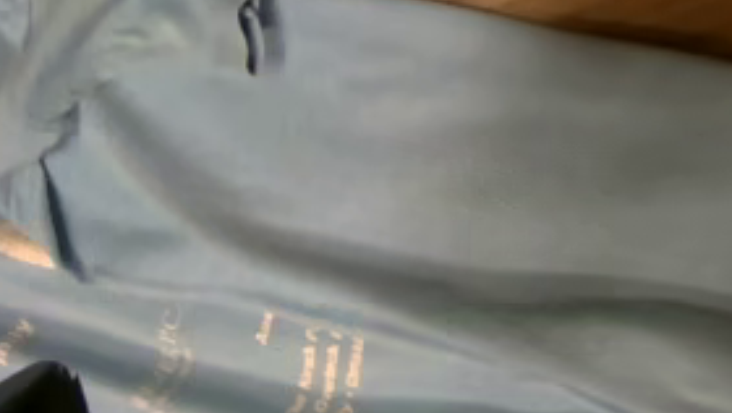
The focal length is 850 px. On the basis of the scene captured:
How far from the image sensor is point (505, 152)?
26.6 centimetres

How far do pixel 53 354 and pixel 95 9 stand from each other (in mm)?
145

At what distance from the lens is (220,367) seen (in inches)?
13.12

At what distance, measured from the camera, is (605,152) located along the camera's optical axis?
256 millimetres

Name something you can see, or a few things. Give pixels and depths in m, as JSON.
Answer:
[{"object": "printed cloth", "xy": [529, 210], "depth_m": 0.271}]

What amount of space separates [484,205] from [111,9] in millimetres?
143

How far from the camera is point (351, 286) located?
30.2 cm

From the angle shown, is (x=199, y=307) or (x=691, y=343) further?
(x=199, y=307)

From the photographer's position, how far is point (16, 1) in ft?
0.989

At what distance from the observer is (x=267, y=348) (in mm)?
323

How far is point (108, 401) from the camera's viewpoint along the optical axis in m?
0.357

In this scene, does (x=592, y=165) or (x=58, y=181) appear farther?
(x=58, y=181)

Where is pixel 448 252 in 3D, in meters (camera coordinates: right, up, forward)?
(0.028, -0.015, 0.286)

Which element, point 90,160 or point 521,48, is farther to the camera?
point 90,160

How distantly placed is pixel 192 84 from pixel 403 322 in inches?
4.31

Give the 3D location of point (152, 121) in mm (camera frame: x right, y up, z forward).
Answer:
(-74, 30, 303)

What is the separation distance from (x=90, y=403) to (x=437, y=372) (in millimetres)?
148

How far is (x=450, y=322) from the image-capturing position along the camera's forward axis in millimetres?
296
